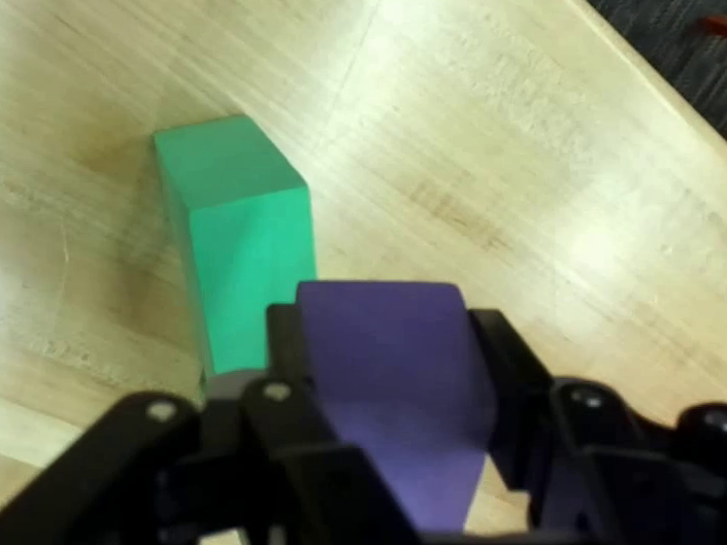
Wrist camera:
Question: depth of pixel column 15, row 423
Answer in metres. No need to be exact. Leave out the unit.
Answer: 0.31

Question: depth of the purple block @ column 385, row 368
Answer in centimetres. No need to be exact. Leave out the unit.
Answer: 15

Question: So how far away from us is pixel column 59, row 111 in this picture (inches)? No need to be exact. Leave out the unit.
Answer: 10

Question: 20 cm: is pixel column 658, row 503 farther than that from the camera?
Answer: no

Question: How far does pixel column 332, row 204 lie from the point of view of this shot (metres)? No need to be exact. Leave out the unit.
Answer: 0.31

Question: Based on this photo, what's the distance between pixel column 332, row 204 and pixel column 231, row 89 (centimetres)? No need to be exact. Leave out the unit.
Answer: 7

